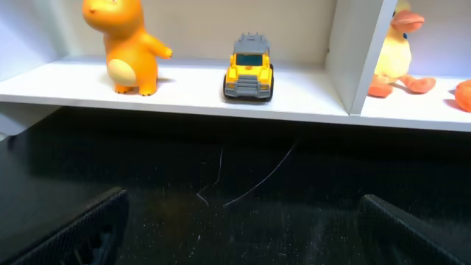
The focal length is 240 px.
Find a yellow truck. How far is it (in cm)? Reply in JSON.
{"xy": [249, 74], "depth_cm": 28.4}
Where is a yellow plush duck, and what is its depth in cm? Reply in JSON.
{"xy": [391, 70], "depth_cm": 31.8}
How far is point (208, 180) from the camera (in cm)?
31.9
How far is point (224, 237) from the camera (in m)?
0.250
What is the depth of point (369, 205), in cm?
9.0
